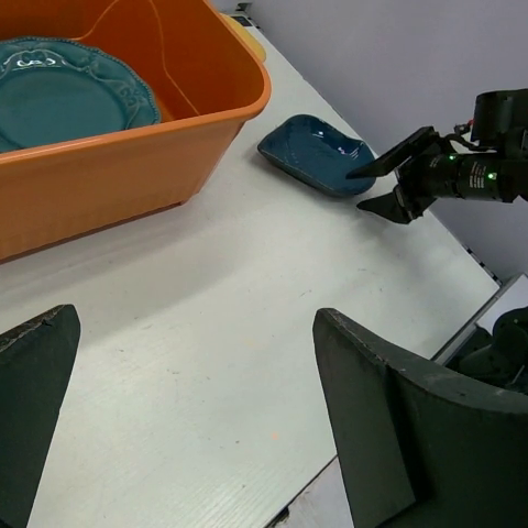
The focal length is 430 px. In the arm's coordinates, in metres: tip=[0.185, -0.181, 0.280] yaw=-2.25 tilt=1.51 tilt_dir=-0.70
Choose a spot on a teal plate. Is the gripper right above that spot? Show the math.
Teal plate: pixel (25, 92)
Spot straight below the gripper: (85, 465)
Offset right in the image: about -0.129 m
Offset up in the image: about 0.330 m
Image right, in the arm's axes = (cos(yaw), sin(yaw)) = (cos(-2.25), sin(-2.25)) = (-0.628, -0.778)
Image up, in the arm's axes = (-sin(yaw), cos(yaw)) = (0.778, -0.628)
Move = offset right * image right + offset up * image up = -0.129 * (-0.628, -0.778) + 0.330 * (0.778, -0.628) = (0.338, -0.107) m
New position = tip + move = (0.185, -0.181) + (0.338, -0.107) = (0.523, -0.288) m
Distance to move = sqrt(0.338^2 + (-0.107)^2) = 0.355 m
Lined up (within 0.02 m)? 0.355 >= 0.02, so no
